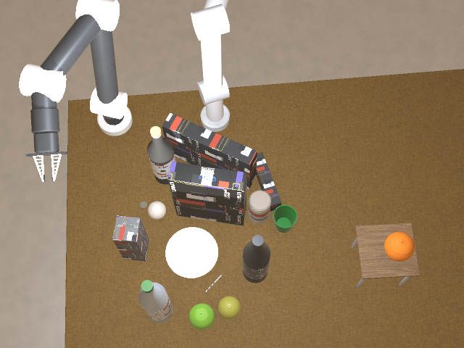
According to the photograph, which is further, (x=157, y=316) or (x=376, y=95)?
(x=376, y=95)

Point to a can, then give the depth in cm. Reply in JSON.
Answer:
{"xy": [259, 206], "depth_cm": 193.9}

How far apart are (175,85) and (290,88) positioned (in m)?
0.846

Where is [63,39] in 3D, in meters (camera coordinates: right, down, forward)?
(-0.449, -0.359, 1.756)

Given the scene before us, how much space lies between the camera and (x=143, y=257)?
1.965 meters

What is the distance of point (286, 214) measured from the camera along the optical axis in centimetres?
203.4

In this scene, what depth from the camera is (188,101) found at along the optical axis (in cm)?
222.1

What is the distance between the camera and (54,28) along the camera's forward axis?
3.071 m

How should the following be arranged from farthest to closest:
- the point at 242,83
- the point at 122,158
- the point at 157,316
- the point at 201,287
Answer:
the point at 242,83 > the point at 122,158 > the point at 201,287 > the point at 157,316

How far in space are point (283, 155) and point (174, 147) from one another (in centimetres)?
35.7

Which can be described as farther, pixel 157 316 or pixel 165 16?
pixel 165 16

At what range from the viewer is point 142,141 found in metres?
2.163

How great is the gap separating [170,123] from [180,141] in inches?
2.59

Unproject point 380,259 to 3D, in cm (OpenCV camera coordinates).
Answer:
(41.3, 23.7, 183.5)

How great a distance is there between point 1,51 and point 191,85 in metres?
0.895

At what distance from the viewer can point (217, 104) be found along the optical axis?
6.716 ft

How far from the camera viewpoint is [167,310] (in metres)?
1.845

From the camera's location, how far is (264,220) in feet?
6.670
